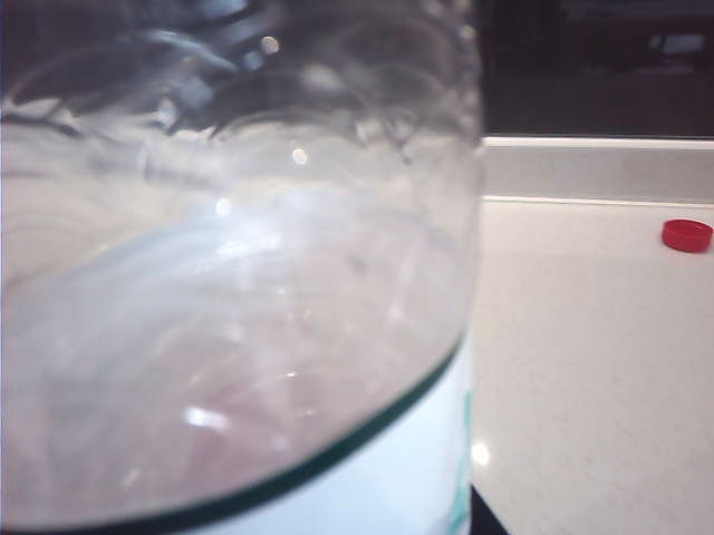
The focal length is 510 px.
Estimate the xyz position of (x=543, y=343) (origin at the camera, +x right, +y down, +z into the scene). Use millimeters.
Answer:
(100, 43, 283)

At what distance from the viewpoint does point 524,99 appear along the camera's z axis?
43.6 centimetres

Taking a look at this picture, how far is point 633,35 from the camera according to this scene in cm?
39.5

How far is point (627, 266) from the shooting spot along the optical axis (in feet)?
1.168

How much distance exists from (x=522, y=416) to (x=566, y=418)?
1.9 cm

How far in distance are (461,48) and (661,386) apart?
303 millimetres

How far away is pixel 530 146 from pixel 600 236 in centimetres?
9.9

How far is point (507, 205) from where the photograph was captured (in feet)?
1.522

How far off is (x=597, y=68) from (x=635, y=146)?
71 millimetres

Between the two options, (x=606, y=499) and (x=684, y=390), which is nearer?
(x=606, y=499)

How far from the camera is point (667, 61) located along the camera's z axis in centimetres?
39.9

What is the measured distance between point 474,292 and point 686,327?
0.121m

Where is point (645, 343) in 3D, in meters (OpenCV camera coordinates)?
(0.154, 0.043, 0.279)

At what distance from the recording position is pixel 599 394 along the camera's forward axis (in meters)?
0.247

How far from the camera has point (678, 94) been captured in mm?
408

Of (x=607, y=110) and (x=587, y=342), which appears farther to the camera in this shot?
(x=607, y=110)

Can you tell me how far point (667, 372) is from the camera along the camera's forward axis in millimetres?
258

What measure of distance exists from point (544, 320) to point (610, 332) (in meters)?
0.035

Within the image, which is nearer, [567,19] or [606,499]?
[606,499]

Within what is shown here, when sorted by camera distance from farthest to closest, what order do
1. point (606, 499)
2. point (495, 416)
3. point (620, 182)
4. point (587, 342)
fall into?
point (620, 182) > point (587, 342) > point (495, 416) > point (606, 499)

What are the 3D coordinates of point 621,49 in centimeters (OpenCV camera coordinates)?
(20.4, -17.1, 40.2)

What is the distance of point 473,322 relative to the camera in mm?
303

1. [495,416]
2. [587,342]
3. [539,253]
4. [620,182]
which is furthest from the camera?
[620,182]
